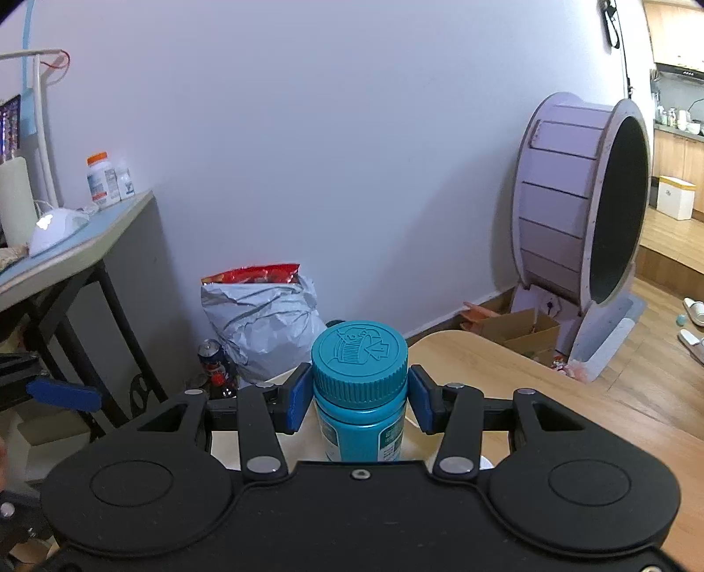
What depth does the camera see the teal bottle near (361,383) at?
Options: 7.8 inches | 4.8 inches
4.8 inches
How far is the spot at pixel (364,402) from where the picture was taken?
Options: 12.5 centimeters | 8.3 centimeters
12.5 centimeters
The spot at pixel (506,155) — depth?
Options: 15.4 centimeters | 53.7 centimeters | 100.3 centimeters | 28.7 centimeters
100.3 centimeters
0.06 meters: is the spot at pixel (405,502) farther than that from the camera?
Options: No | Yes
No
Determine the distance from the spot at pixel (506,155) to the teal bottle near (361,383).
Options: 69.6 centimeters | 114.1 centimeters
114.1 centimeters
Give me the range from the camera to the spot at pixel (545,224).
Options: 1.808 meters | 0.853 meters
0.853 meters
